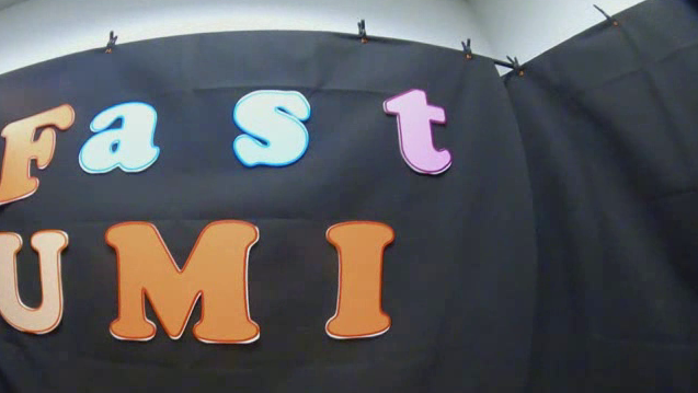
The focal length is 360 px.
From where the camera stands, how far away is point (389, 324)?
0.78 metres

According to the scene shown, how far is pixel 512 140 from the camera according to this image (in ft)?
3.47

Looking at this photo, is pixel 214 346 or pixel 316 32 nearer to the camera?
pixel 214 346

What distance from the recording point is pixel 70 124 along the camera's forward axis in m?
0.73

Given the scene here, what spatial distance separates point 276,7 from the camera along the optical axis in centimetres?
119.2

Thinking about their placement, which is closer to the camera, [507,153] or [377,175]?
[377,175]

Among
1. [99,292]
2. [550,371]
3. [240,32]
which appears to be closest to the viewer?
[99,292]

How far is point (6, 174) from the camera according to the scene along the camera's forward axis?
2.054ft

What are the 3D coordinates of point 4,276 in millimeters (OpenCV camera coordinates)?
(-852, 179, 543)

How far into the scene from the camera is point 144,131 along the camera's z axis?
77.2 centimetres

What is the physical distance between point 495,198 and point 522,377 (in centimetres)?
57.1

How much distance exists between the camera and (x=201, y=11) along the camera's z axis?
1097 mm

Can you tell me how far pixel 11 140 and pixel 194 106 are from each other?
57.5 cm

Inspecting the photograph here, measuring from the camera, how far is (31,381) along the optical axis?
0.48 m

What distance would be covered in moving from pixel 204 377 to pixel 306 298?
0.31m

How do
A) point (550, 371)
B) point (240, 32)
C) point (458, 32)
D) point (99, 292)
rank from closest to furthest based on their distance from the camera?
point (99, 292) < point (550, 371) < point (240, 32) < point (458, 32)

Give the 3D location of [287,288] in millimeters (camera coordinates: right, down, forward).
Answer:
(-132, 229, 738)

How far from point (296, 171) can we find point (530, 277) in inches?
28.71

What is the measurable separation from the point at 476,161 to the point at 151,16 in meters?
1.26

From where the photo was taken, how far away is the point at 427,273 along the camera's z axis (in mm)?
844

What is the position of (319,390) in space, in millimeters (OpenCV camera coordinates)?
(-50, 502, 695)

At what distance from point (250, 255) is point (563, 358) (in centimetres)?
86.3

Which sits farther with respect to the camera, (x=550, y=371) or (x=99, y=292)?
(x=550, y=371)
